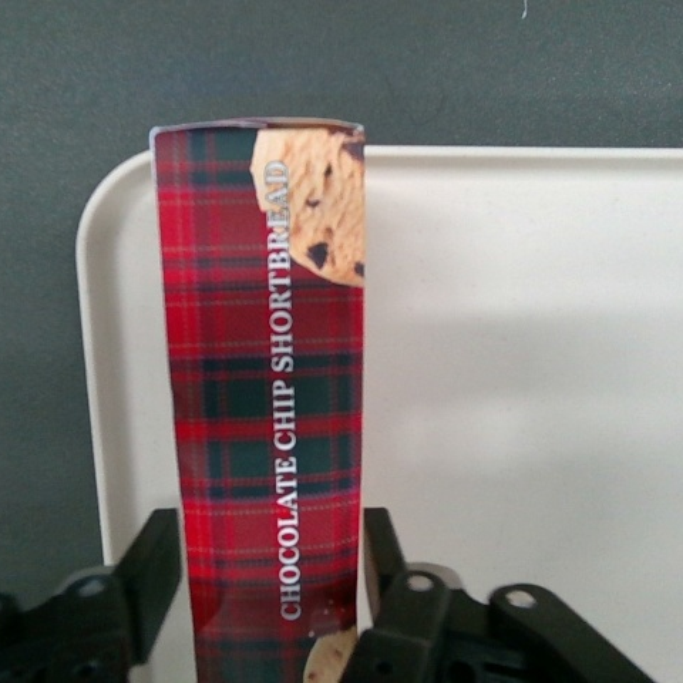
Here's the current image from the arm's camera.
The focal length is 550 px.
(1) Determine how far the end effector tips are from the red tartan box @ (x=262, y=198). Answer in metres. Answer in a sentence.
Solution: The distance separating the red tartan box @ (x=262, y=198) from the fingertips is 0.097 metres.
